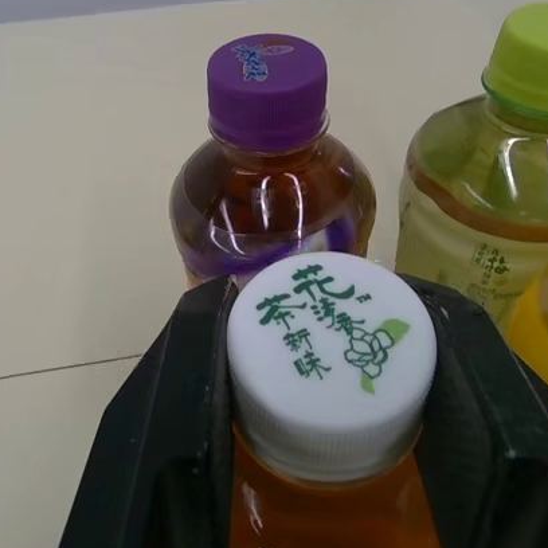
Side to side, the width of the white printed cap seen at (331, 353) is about 28 millimetres.
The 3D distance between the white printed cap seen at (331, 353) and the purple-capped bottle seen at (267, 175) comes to 72 millimetres.
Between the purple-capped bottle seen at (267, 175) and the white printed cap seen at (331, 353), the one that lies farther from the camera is the purple-capped bottle.
